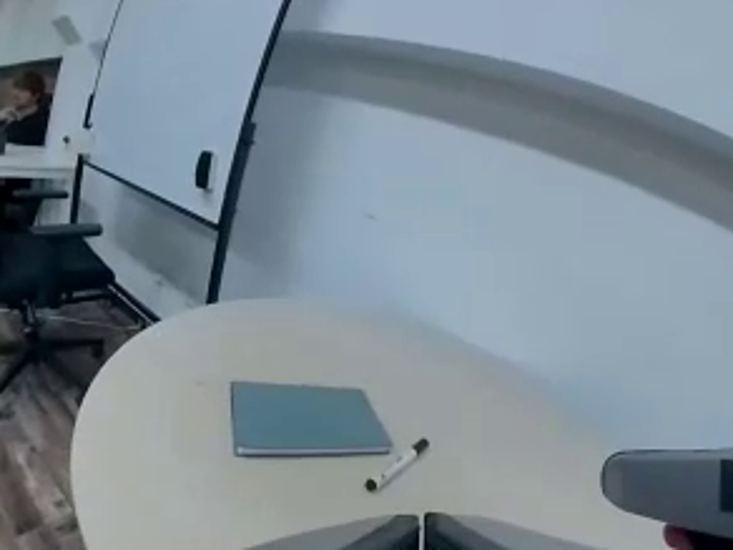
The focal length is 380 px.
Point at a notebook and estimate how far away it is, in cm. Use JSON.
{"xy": [274, 418], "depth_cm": 52.9}
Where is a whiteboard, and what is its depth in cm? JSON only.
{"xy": [197, 26], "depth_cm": 98.9}
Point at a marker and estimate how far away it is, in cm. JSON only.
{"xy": [402, 463], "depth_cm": 52.9}
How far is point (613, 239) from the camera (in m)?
0.97
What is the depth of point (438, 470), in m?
0.56
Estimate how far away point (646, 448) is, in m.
1.02
